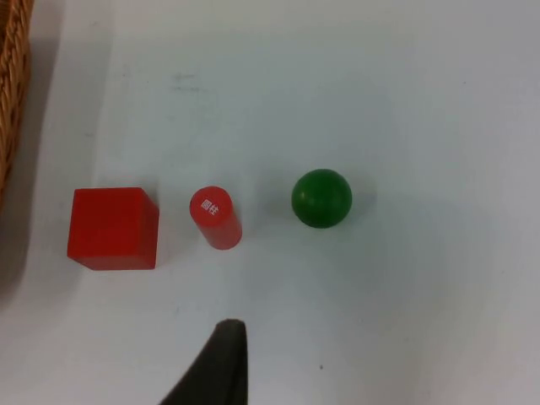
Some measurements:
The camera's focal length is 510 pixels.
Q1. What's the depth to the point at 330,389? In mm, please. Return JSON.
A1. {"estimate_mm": 358}

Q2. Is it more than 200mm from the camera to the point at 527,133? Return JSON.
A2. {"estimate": true}

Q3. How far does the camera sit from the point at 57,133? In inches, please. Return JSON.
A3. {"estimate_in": 17.3}

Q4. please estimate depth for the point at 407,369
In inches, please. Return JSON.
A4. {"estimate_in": 14.1}

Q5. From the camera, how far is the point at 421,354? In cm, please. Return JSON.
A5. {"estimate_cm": 36.1}

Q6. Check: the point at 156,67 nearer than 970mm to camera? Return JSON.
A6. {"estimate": true}

